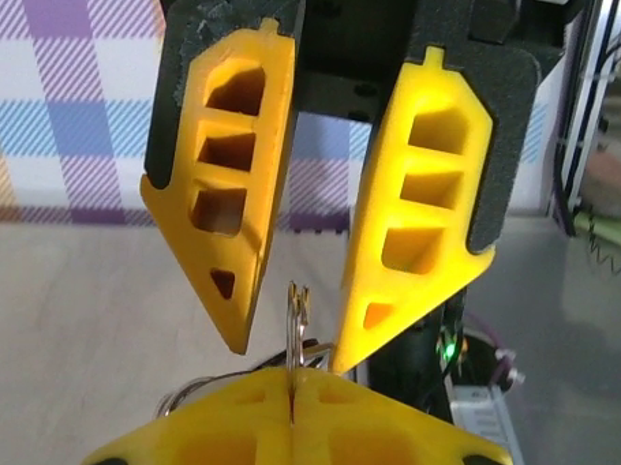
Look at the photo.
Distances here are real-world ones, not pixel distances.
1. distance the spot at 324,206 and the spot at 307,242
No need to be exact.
Close to 11 cm.
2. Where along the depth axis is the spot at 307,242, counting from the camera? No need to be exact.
I'd say 73 cm.
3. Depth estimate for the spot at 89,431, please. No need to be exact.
It's roughly 47 cm from the lens.
